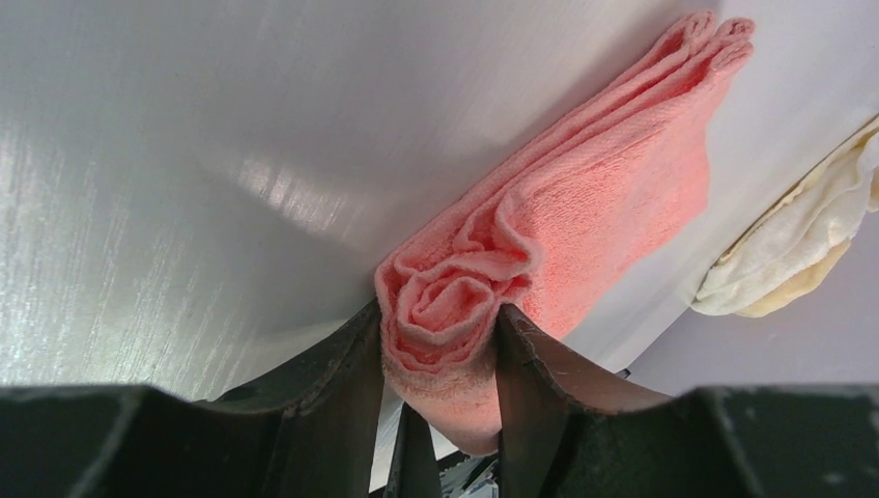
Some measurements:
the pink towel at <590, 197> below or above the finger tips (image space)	above
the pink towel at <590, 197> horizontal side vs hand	right
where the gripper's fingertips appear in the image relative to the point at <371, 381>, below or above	above
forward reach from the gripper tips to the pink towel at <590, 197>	3 centimetres
